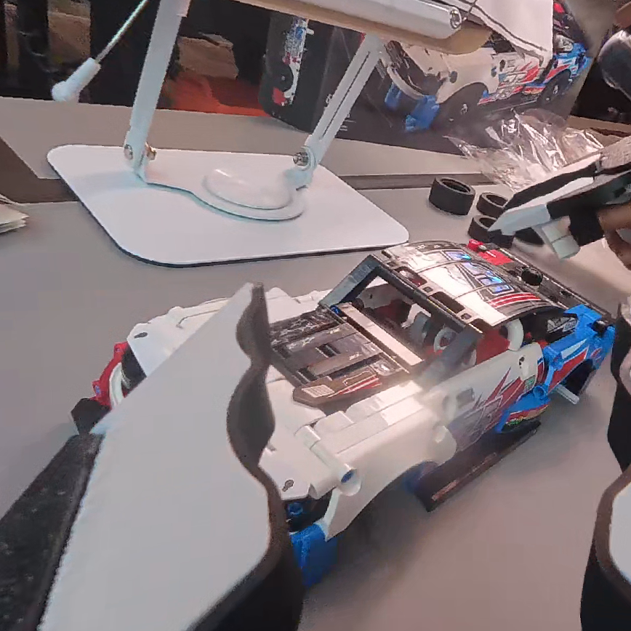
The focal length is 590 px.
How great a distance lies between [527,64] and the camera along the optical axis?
2.328 ft

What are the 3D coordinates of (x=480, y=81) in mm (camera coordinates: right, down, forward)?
(206, -283, 703)

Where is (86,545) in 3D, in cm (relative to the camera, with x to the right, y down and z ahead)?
(-2.7, 2.9, 7.9)

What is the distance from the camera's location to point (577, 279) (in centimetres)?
50.3

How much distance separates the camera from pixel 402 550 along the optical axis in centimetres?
22.6

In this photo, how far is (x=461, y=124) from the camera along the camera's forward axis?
73.1 cm

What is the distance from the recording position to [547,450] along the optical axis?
0.957 ft

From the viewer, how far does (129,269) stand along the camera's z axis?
14.27 inches

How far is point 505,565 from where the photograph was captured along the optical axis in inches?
8.89

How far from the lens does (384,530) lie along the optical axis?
0.764 feet

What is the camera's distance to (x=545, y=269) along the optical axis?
0.506 metres
